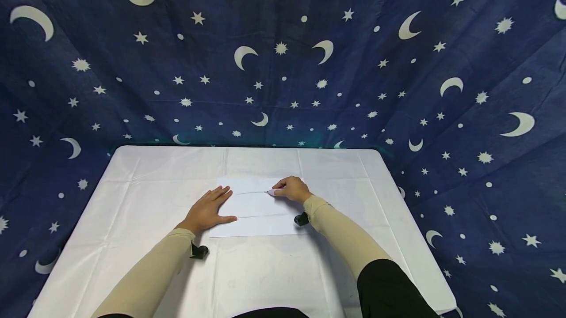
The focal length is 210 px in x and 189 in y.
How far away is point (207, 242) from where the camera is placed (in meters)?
0.566

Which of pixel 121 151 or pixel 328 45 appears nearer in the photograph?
pixel 328 45

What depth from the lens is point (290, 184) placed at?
60.2 centimetres

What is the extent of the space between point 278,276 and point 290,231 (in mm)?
130

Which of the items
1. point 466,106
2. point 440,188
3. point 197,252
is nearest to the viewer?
point 197,252

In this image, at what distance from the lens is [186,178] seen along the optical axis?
0.688 meters

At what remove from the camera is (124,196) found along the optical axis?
61.6cm

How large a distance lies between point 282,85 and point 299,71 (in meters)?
0.068

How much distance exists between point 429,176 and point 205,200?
749mm

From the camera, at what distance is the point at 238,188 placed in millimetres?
680

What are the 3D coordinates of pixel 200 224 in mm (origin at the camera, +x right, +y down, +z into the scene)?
(-213, 192, 546)

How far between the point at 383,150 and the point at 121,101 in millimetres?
1000

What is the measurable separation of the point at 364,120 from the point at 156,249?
2.496 ft

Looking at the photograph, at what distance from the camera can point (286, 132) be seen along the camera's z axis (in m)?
0.794

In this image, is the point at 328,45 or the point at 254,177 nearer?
the point at 328,45

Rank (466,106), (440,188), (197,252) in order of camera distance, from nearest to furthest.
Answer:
(197,252)
(466,106)
(440,188)

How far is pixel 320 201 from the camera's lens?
0.505 m

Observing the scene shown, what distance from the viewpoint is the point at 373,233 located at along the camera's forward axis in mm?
654

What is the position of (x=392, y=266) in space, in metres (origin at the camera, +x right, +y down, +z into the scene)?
(0.184, 0.197, 0.340)

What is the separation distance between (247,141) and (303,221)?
415mm

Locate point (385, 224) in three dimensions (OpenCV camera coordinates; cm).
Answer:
(34.3, 23.7, 67.6)

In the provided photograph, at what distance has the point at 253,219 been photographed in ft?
2.060
